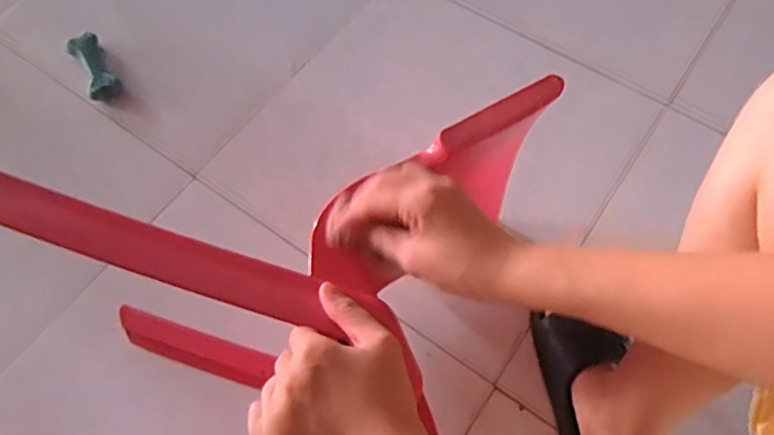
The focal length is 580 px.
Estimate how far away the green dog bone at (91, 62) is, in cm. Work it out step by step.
Edge pixels: (79, 35), (111, 101)
Actual size ≈ 11.8 cm
Apparent size = √((111 - 79)² + (101 - 35)²) = 73 px
Depth = focal length · actual size / apparent size = 580 · 11.8 / 73 = 93.8 cm
